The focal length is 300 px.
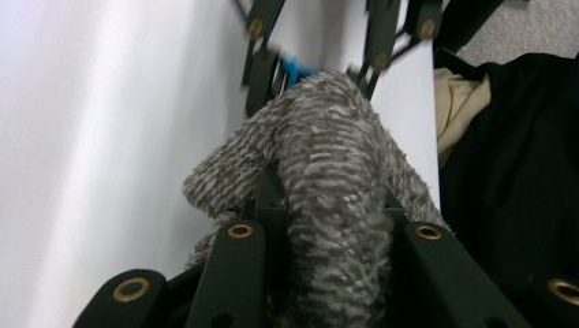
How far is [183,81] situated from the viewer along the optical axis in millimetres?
190

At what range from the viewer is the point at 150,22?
0.194 metres

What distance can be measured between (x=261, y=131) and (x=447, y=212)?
0.251m

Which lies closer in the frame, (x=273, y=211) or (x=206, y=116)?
(x=273, y=211)

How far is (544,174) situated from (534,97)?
0.278ft

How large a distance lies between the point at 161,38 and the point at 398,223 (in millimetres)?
189

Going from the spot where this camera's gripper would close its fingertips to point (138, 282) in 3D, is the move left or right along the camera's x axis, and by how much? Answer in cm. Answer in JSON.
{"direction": "left", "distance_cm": 4.0}

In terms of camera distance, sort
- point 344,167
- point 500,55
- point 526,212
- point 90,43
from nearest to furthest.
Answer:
point 344,167
point 90,43
point 526,212
point 500,55

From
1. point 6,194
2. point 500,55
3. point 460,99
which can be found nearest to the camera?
point 6,194

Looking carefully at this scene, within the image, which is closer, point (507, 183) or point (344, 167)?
point (344, 167)

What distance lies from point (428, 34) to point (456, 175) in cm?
20.3

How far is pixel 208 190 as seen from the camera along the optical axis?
9.6cm

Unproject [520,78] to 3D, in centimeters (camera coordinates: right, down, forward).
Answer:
(24.2, -9.0, 30.8)

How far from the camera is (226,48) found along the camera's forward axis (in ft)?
0.648

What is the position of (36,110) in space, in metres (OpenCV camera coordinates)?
(-0.150, -0.032, 0.174)

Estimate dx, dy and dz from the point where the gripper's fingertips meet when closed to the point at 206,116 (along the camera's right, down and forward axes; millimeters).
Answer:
(-62, -37, 74)

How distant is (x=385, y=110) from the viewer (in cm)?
20.5

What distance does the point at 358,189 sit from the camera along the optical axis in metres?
0.069

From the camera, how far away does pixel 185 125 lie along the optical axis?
185 millimetres

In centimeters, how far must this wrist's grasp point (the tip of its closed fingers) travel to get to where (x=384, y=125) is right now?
11.0

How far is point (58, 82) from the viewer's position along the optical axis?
17.9 cm

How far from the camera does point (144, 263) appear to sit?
0.167 metres

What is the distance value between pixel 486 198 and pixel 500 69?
178 mm

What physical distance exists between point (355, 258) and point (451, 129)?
31.0 centimetres

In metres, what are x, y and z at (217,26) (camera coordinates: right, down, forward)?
(-0.049, -0.093, 0.200)

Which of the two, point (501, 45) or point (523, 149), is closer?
point (523, 149)

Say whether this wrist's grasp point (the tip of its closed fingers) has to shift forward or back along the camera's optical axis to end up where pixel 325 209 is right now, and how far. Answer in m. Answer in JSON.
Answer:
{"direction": "back", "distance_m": 0.046}
